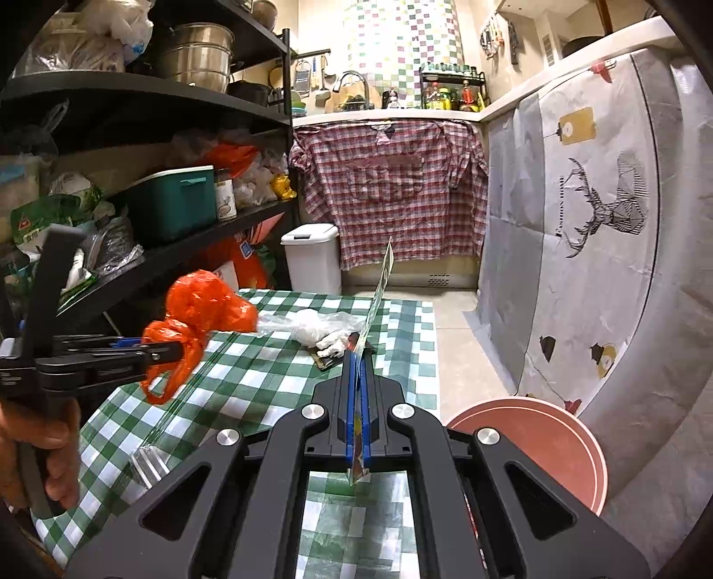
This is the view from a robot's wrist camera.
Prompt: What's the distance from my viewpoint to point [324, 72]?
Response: 134.3 centimeters

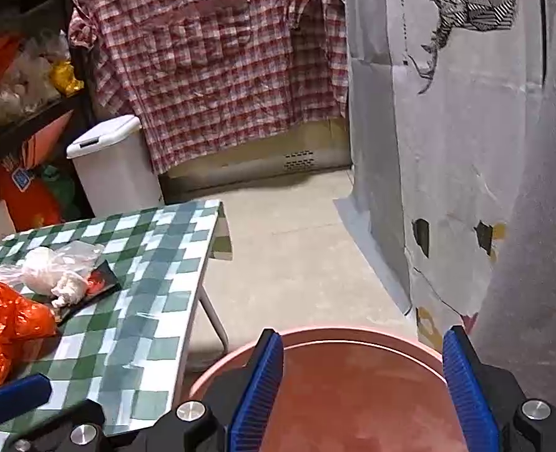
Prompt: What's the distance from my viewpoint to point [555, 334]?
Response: 17.8 centimeters

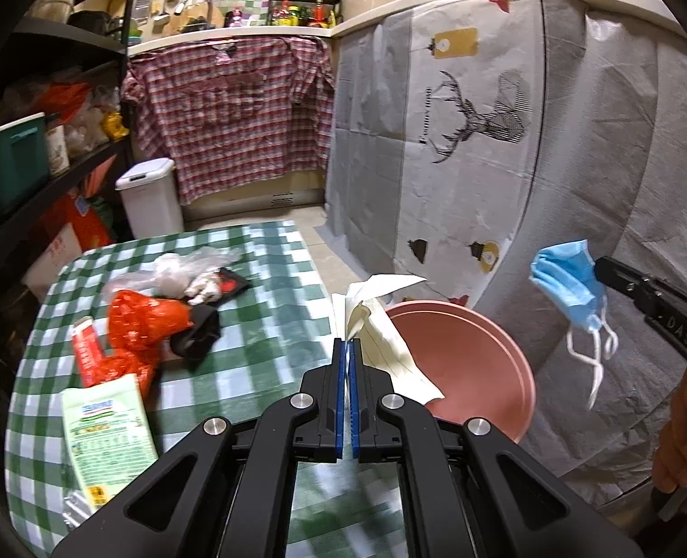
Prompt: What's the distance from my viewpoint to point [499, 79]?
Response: 29.8 centimeters

